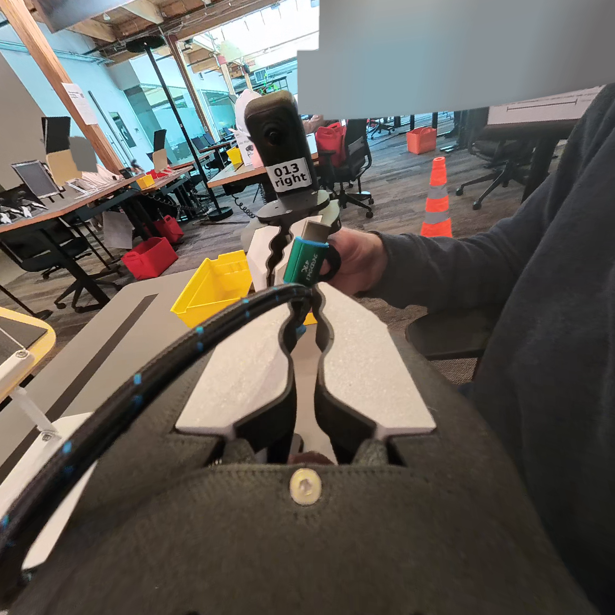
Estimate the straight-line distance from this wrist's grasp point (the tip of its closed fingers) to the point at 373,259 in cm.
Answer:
17.1

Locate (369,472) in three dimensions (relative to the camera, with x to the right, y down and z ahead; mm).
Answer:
(12, 33, 51)

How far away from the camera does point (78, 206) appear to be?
1.934 metres

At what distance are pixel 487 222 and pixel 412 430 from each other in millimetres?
2449

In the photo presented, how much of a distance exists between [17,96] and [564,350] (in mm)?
7596

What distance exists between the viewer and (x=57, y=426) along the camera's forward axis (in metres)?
0.475

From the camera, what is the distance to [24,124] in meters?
4.879

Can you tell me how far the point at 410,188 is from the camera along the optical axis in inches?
117.50

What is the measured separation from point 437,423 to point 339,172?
8.613ft

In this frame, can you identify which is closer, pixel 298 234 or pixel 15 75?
pixel 298 234

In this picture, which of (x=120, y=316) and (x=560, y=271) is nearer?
(x=560, y=271)

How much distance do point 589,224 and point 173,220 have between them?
401.6 centimetres

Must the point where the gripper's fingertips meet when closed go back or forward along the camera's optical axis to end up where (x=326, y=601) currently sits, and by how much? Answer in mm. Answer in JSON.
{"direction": "back", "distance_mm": 106}

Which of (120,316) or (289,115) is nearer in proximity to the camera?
(289,115)

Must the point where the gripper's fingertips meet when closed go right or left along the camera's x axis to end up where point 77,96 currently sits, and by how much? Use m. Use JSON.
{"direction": "left", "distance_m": 3.046}

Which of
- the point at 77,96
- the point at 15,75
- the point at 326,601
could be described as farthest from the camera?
the point at 15,75

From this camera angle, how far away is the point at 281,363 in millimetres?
81

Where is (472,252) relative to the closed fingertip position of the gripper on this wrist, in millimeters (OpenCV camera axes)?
(205, -58, 179)

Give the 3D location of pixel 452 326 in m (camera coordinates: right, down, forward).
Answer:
(0.197, 0.026, 0.352)

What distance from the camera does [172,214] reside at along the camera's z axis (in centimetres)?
404.5

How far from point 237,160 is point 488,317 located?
2.333 meters

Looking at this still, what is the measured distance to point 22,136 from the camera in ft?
16.356

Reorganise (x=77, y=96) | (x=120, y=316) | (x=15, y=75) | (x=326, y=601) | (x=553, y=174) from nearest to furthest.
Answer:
1. (x=326, y=601)
2. (x=553, y=174)
3. (x=120, y=316)
4. (x=77, y=96)
5. (x=15, y=75)

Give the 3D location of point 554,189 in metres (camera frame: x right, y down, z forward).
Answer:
(0.253, -0.121, 0.264)

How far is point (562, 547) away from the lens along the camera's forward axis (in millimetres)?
172

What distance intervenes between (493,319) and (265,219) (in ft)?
1.008

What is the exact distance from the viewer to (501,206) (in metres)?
2.103
